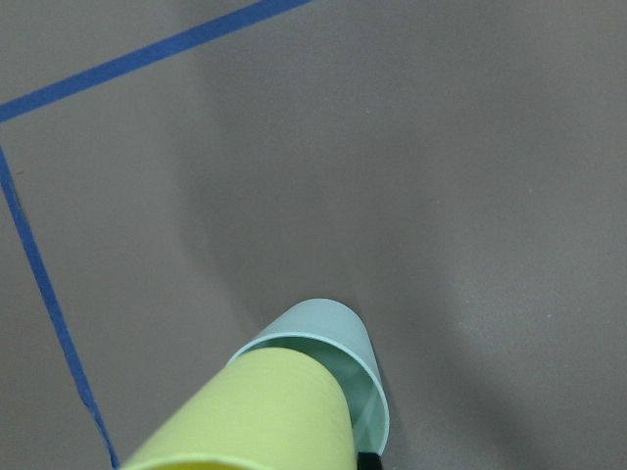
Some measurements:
Q1. Say whether the point at column 527, row 165 sits closer to the lens than the point at column 86, row 387 does. Yes or no?
A1. yes

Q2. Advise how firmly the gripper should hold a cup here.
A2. Gently, without squeezing its sides.

Q3. Find which of the point at column 264, row 316 and the yellow cup at column 255, row 412 lies farther from the camera.
A3. the point at column 264, row 316

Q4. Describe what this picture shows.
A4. A yellow-green cup is close to the camera in front of a pale blue-green cup, above a plain grey surface marked with blue lines.

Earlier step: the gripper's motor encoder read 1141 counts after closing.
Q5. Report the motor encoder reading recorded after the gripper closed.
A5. 1141 counts

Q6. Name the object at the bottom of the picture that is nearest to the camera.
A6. It is a yellow-green cup.

